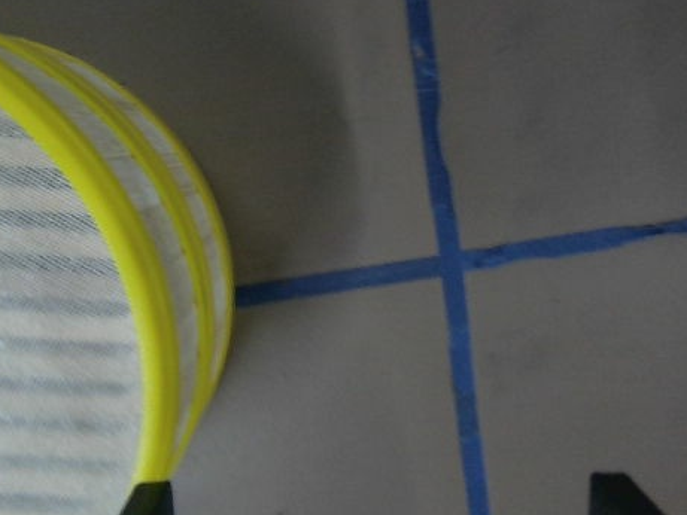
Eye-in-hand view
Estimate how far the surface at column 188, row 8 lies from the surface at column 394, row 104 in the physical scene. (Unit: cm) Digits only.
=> 9.5
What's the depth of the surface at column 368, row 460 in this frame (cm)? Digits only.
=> 32.5
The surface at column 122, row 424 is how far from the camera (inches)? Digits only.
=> 8.9
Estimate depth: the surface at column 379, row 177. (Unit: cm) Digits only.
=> 30.0
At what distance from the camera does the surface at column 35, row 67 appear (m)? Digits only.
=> 0.194
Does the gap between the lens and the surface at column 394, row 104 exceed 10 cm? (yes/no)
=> yes
